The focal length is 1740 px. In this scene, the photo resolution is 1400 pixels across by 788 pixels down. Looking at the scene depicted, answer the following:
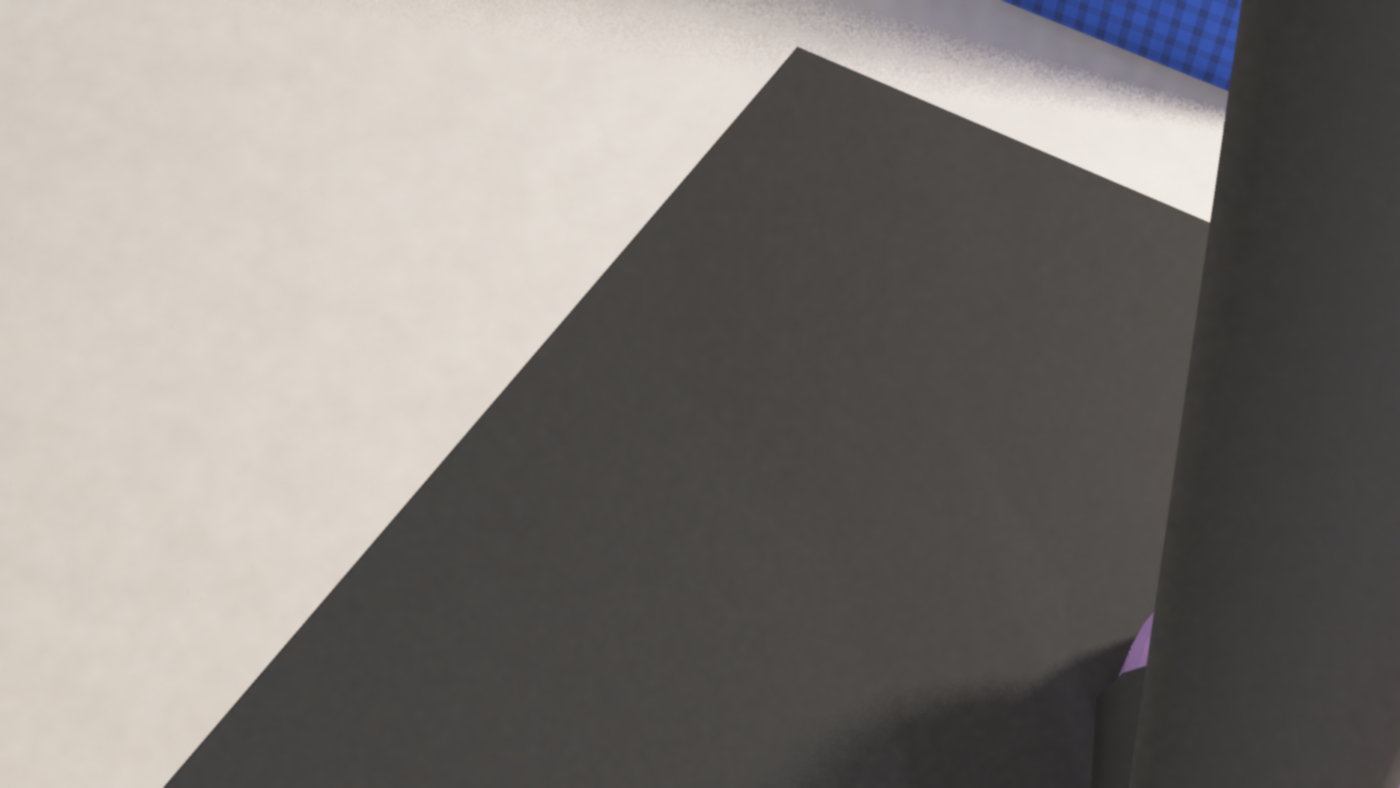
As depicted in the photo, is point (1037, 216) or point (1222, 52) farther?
point (1222, 52)

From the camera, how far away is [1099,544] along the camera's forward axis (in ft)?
2.258

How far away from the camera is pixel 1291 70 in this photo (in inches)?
8.14

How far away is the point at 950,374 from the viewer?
0.737 meters

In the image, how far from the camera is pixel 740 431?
2.362 feet

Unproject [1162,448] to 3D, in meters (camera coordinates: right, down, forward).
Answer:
(0.190, 0.022, 0.715)

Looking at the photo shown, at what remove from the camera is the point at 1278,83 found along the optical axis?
0.210 meters

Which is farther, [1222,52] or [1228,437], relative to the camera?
[1222,52]

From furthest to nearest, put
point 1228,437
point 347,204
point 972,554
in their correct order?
point 347,204
point 972,554
point 1228,437

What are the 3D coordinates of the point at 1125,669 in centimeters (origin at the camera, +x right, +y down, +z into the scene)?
(15.2, 9.8, 62.2)

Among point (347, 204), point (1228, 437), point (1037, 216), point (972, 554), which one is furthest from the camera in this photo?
point (347, 204)

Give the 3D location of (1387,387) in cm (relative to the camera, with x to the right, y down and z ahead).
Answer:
(9.2, -0.1, 23.2)

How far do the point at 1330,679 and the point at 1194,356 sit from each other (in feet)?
0.221

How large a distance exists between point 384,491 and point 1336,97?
1.334 meters

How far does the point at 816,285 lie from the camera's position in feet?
2.512

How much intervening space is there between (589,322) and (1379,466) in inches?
20.80

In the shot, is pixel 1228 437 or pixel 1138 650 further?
pixel 1138 650

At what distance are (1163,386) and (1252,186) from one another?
0.523 metres

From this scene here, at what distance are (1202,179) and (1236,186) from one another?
1534 mm

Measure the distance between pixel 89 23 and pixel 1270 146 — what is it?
179.5 centimetres

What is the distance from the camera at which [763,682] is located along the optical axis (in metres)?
0.653

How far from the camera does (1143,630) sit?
0.630 m

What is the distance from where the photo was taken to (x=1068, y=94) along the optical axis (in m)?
1.766
